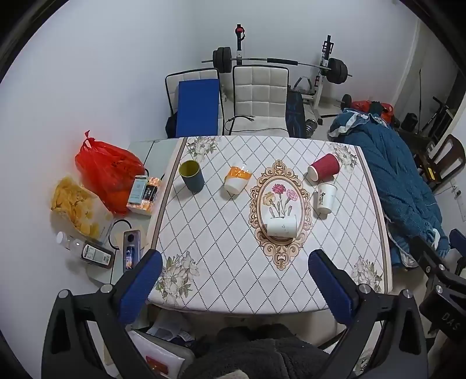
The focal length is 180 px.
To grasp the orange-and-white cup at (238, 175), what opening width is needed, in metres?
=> ~0.073 metres.
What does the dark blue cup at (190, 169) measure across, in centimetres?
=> ~6.6 centimetres.
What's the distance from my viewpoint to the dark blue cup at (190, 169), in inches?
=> ~23.6 inches.
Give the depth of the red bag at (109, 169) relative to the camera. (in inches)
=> ~21.2 inches.
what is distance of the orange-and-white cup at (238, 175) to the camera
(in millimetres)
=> ~595 millimetres.
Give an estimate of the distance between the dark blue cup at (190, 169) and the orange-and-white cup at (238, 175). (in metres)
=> ~0.169 metres.
